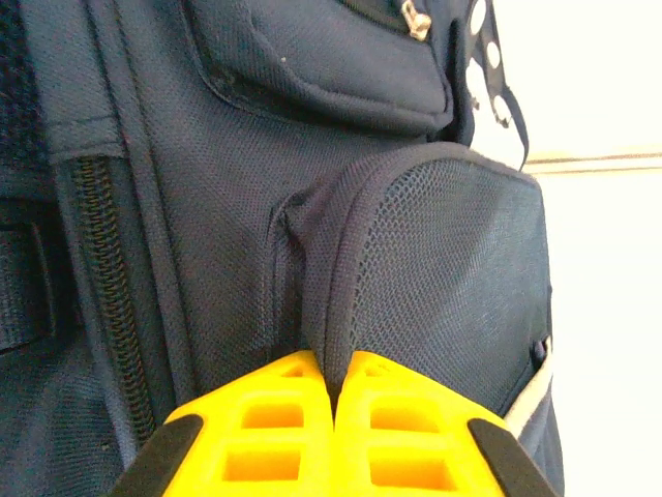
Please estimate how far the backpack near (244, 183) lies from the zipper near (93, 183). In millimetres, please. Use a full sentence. A straight line from the backpack near (244, 183) to the zipper near (93, 183) would be 35 mm long.
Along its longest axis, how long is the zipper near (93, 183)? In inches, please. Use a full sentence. The real-world length of the zipper near (93, 183) comes to approximately 2.5 in.
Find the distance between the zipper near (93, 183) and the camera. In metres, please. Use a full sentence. The distance from the camera to the zipper near (93, 183) is 0.083 m.
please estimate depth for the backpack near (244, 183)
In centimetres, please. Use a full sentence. The range from the camera to the backpack near (244, 183) is 10.5 cm.
